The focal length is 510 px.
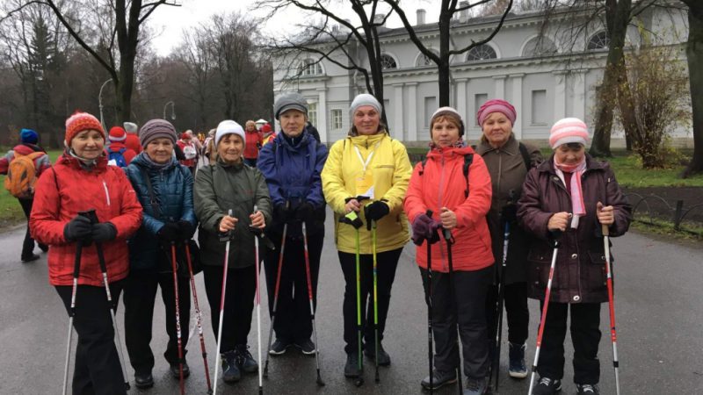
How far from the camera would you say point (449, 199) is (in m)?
3.55

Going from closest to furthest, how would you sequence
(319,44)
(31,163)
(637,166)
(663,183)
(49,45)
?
1. (31,163)
2. (663,183)
3. (637,166)
4. (319,44)
5. (49,45)

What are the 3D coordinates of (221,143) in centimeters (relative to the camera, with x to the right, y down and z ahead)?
(-100, -41, 392)

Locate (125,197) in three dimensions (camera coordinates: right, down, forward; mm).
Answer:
(-1545, 3, 3494)

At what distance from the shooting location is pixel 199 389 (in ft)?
12.6

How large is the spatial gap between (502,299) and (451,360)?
0.58 m

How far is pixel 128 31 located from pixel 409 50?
2838 centimetres

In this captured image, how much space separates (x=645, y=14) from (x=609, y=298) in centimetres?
3274

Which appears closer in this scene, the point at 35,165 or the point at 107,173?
the point at 107,173

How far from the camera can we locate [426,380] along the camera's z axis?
3818 mm

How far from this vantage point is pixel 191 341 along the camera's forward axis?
15.6 feet

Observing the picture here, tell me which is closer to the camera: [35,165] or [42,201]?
[42,201]

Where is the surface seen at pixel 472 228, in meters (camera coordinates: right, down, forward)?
(0.84, 0.22, 3.54)

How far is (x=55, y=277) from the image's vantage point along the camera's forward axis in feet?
10.7

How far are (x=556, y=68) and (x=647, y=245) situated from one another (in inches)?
1121

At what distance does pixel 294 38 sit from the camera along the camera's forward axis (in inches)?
1087

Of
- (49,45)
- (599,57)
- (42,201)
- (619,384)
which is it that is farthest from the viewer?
(49,45)

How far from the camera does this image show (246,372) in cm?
411

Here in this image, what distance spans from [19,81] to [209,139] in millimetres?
57221

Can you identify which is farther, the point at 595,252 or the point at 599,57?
the point at 599,57

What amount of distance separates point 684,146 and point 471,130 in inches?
651

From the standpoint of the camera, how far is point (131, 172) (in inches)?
148

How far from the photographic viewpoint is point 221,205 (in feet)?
12.7
